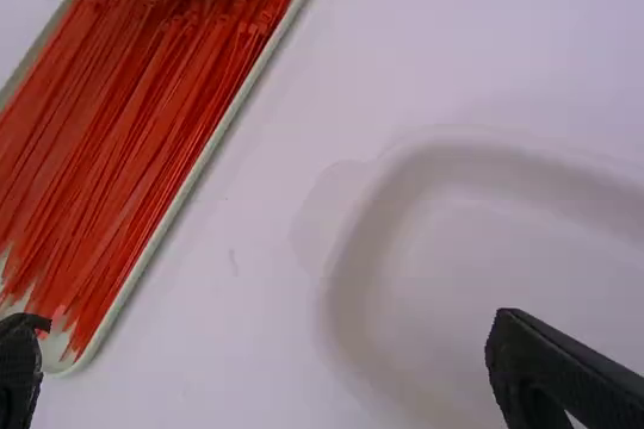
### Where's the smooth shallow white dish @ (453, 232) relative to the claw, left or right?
right

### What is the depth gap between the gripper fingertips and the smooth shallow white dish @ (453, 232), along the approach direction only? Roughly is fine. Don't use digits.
one hundred forty-three millimetres

